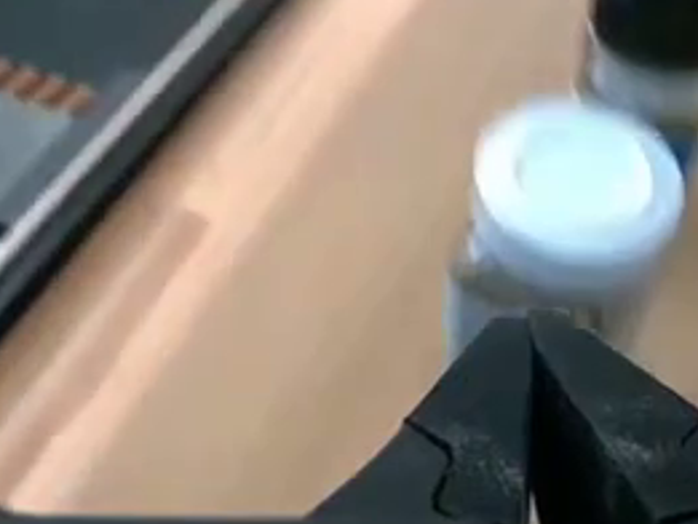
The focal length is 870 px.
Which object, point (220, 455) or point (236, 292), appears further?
point (236, 292)

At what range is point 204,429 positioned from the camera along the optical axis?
269 millimetres

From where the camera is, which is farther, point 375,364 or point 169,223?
point 169,223

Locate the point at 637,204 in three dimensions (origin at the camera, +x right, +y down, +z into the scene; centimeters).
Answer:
(6.0, -1.2, 17.4)

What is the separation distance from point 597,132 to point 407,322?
0.118 m

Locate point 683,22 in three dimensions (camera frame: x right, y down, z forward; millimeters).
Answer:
(97, -69, 237)

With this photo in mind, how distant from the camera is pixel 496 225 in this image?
0.573 ft

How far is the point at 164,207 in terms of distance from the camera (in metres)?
0.515

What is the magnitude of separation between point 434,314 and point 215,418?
7.6 cm

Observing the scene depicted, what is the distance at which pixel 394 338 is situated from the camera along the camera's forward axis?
284 millimetres

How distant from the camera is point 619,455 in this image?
6.9cm

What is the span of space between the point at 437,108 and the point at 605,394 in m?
0.278

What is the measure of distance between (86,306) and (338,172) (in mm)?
207

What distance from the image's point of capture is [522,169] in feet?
0.591

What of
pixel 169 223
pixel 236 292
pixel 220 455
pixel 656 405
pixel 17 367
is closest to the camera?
pixel 656 405

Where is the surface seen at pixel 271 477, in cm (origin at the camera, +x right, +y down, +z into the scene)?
(-2.1, 6.2, 25.9)

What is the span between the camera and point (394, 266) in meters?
0.301

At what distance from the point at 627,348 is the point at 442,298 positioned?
0.311 ft

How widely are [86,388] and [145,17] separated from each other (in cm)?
152.7

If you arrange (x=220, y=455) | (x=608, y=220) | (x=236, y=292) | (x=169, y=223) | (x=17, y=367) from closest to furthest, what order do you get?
(x=608, y=220), (x=220, y=455), (x=236, y=292), (x=17, y=367), (x=169, y=223)

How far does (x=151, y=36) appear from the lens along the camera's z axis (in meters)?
1.793

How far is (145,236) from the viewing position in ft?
1.646

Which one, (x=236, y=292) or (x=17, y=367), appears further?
(x=17, y=367)
